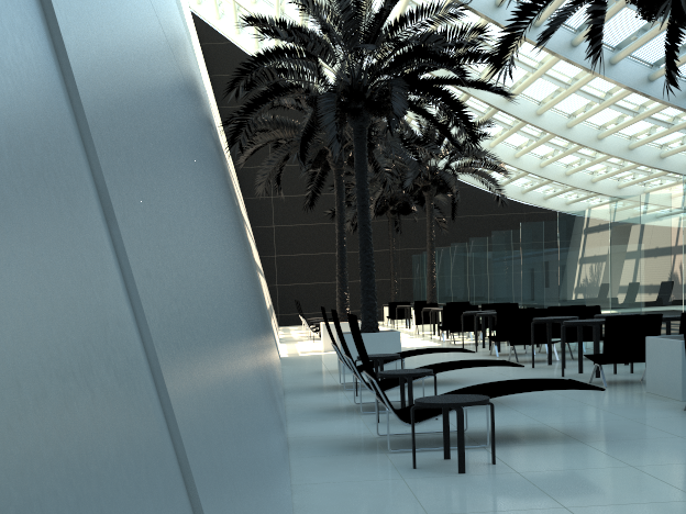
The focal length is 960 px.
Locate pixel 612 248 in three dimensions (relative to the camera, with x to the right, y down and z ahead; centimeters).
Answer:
(438, -10, 1609)

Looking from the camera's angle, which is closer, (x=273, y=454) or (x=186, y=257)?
(x=186, y=257)

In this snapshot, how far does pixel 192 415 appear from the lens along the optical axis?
2.19m

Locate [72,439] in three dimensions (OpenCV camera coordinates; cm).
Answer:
(-32, 22, 111)

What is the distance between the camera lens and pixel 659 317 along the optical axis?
1200 centimetres

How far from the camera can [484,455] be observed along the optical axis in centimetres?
752

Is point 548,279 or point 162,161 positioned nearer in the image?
point 162,161

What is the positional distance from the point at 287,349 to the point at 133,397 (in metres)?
21.9

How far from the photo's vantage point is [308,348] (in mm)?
23456

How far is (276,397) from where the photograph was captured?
915cm

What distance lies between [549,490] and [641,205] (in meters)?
10.8

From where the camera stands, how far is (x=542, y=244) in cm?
2179

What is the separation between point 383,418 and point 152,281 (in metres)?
7.98

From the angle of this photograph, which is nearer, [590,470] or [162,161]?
[162,161]

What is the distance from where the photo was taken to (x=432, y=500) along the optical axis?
5.97 metres

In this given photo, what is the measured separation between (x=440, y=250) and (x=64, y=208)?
31.8 metres

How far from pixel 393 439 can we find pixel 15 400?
25.4 feet

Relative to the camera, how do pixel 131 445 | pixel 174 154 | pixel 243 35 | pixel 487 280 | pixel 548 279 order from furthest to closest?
pixel 243 35
pixel 487 280
pixel 548 279
pixel 174 154
pixel 131 445

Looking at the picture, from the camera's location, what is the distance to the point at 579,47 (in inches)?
898

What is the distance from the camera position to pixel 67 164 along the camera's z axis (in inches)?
65.4

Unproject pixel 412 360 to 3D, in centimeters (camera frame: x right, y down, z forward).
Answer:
(130, 194, 1790)

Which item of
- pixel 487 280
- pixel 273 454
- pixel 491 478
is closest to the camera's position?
pixel 273 454

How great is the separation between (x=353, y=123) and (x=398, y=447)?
30.1 feet
